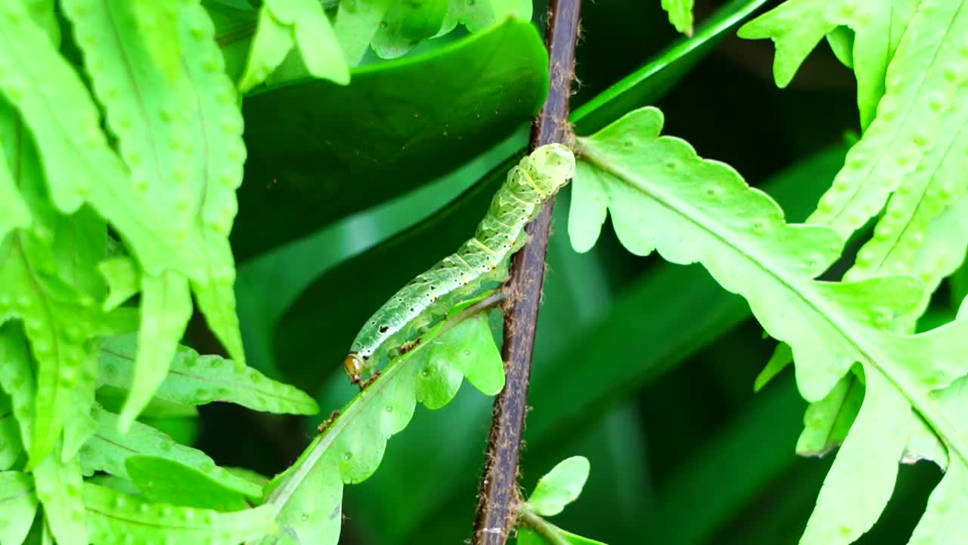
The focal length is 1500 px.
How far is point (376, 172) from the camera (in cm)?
17.8
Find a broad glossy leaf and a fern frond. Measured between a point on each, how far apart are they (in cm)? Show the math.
Broad glossy leaf: pixel (389, 135), depth ≈ 17.0 cm
Fern frond: pixel (204, 381), depth ≈ 16.8 cm
Offset in the image plane ≈ 3.5 cm
Depth offset = 17.0 - 16.8 = 0.2 cm
Distance = sqrt(offset in the image plane^2 + depth offset^2) = sqrt(3.5^2 + 0.2^2) = 3.5 cm
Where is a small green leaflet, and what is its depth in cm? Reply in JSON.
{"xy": [560, 486], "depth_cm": 17.5}
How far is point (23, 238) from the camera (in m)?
0.151
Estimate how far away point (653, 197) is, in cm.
17.4
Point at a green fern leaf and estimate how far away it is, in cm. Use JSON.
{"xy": [376, 425], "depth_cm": 16.7}
